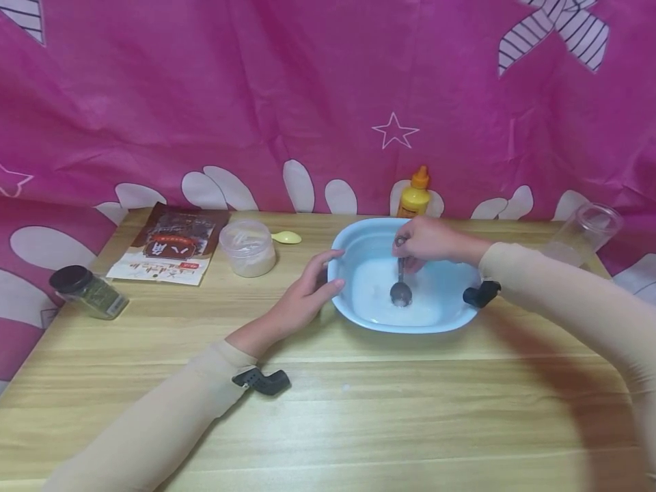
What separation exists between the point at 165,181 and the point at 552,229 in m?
0.816

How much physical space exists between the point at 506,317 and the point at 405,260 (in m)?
0.219

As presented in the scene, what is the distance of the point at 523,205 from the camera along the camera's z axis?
634 mm

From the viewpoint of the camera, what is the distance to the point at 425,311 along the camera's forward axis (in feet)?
1.772

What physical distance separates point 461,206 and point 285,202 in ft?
1.255

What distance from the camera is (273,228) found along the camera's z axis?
0.690 m

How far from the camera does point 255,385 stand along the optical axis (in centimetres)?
45.1

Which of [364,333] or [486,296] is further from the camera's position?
[364,333]

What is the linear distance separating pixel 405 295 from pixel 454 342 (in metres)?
0.119

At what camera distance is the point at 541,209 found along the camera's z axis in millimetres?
658

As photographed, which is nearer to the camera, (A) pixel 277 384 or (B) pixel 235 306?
(A) pixel 277 384

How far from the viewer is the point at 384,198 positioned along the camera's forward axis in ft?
2.216

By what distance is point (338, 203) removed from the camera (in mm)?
701

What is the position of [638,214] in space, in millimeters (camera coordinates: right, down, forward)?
(588, -68, 523)

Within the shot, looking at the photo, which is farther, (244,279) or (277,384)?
(244,279)

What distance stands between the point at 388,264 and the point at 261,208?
0.309 m

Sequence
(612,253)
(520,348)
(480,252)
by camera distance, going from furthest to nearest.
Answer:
(612,253) > (520,348) > (480,252)

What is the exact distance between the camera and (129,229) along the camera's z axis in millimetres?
682

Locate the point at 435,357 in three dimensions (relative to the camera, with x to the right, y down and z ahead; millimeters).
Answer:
(176, 204, 501)

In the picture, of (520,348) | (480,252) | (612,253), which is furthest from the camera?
(612,253)

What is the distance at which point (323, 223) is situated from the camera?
0.685 meters

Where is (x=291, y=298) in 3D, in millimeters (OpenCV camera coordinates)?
(-52, 86, 486)

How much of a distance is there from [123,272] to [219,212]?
0.206m
